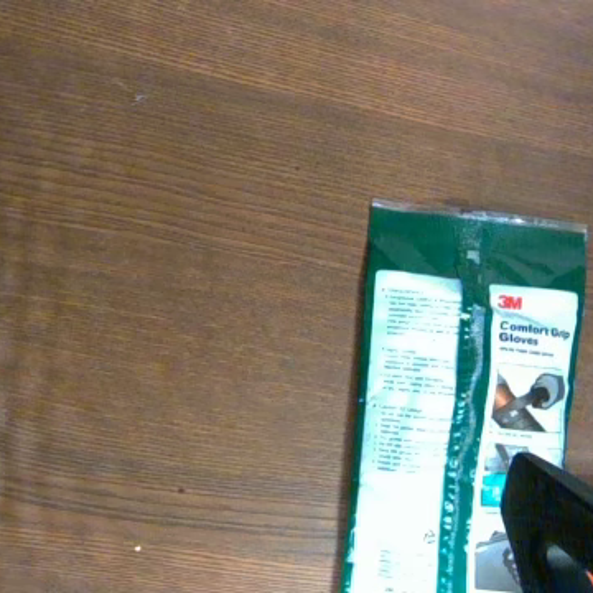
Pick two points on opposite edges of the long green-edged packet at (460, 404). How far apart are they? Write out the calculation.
Physical size ≈ 13.0 cm
Edges: (360, 397), (568, 412)
Apparent size = √((568 − 360)² + (412 − 397)²) = 209 px
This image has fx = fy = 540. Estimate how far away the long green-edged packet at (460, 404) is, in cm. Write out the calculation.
Distance from the camera = focal length × physical size / apparent size = 540 × 13.0 / 209 = 33.6 cm
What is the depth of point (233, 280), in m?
0.323
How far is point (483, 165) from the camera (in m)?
0.344
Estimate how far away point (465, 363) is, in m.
0.316
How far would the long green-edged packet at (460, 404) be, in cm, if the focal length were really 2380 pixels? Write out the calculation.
Distance from the camera = focal length × physical size / apparent size = 2380 × 13.0 / 209 = 148.0 cm
